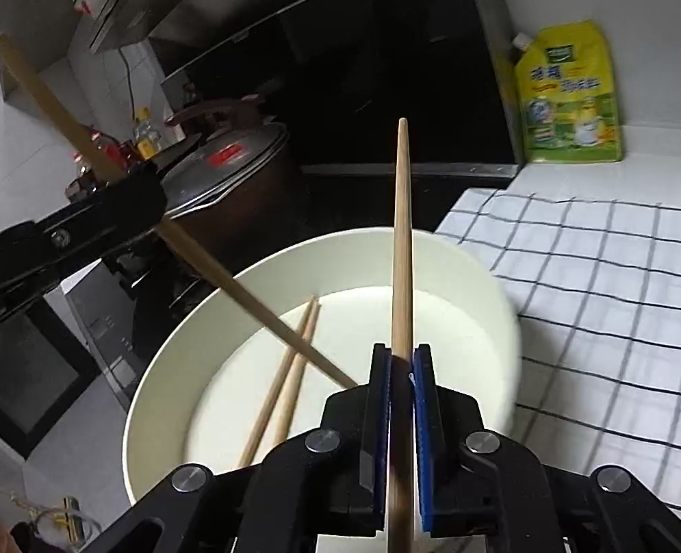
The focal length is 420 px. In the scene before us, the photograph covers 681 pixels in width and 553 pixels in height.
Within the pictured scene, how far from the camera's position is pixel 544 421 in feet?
0.79

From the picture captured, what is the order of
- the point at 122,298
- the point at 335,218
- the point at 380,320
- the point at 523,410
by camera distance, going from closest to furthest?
1. the point at 523,410
2. the point at 380,320
3. the point at 335,218
4. the point at 122,298

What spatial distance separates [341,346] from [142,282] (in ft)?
1.73

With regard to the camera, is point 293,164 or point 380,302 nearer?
point 380,302

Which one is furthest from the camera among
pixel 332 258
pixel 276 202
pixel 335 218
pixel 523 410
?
pixel 335 218

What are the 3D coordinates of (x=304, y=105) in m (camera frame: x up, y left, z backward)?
(0.288, 0.067, -0.671)

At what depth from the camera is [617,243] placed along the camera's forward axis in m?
0.32

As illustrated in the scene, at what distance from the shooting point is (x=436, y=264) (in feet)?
1.03

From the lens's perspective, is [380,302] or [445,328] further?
[380,302]

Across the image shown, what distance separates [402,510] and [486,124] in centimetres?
48.3

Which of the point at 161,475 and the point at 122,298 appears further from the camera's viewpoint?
the point at 122,298

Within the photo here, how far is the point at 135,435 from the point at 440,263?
27.0 centimetres

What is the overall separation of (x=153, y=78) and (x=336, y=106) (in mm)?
869

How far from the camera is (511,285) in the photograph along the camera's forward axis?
0.35 meters

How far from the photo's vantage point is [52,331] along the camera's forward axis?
190.2 cm

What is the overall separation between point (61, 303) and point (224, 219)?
2073 millimetres

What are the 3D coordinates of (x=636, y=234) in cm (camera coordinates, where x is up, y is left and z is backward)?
(3.7, -26.6, -31.2)

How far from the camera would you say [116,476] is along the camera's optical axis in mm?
1485

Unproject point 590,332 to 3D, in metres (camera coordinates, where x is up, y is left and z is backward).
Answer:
(-0.044, -0.185, -0.273)

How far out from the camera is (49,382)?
6.416 ft

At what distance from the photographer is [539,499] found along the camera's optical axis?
0.06 meters

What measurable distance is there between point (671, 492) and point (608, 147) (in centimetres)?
40.6

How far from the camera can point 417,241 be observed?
320 mm
